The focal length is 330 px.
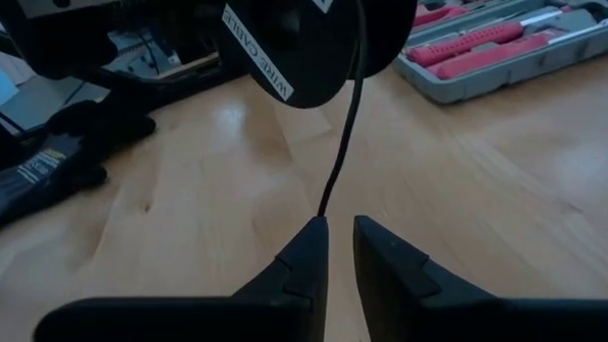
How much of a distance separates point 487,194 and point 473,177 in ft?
0.057

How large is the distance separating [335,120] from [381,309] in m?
0.251

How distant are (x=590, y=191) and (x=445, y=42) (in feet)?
0.661

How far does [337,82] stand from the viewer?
4.25 inches

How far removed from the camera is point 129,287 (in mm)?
223

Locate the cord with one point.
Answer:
(342, 141)

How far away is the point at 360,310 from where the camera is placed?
164 mm

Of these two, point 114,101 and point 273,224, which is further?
point 114,101

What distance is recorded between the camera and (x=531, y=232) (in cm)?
16.9

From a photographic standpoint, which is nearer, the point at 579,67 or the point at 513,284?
the point at 513,284

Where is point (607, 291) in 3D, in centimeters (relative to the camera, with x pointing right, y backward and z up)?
(12.9, -13.8, -5.2)

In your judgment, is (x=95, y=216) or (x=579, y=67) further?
(x=95, y=216)

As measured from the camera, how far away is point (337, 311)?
167mm

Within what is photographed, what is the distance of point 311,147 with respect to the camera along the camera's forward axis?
0.953ft

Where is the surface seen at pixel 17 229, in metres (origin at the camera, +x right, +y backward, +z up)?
(-0.284, -0.329, -0.058)

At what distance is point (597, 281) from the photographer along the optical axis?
143 millimetres

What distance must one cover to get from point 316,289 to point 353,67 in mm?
70

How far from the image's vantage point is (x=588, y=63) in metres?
0.268
